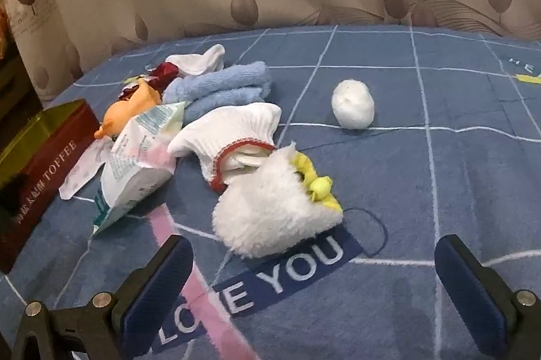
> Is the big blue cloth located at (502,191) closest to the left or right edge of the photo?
right
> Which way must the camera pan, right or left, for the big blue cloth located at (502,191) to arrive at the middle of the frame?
right
